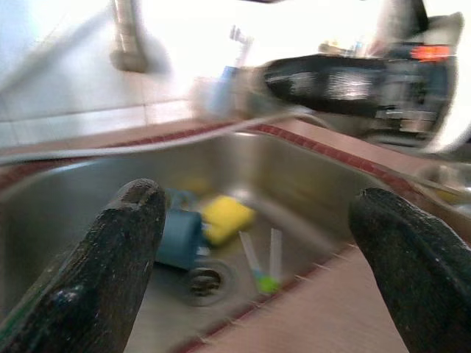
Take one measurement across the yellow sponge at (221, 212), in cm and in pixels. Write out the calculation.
Actual size: about 7.4 cm
Edge pixels: (213, 200), (236, 233)
Apparent size = sqrt((236 - 213)^2 + (233 - 200)^2) = 40 px
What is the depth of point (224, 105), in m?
0.533
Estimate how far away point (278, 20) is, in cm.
57.4
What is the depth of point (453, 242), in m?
0.065
